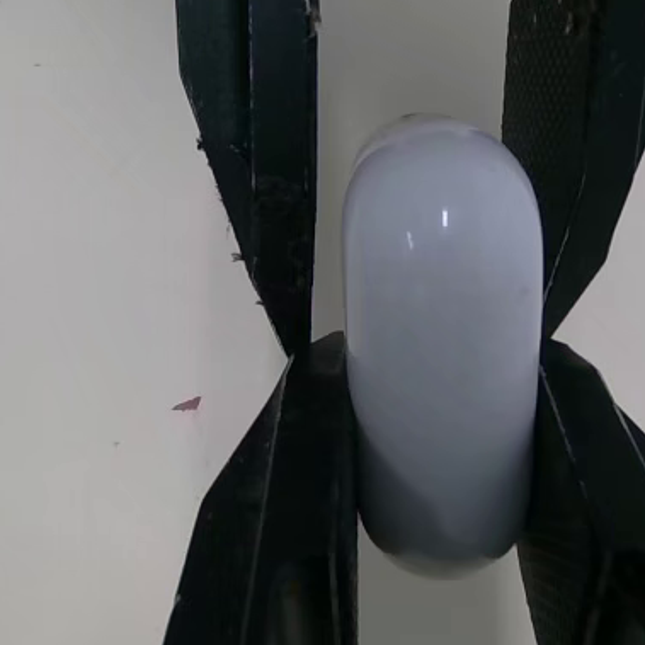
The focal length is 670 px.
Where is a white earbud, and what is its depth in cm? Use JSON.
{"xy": [443, 239], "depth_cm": 6.3}
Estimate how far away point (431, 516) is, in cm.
6.9
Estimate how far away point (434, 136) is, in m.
0.070
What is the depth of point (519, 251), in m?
0.066
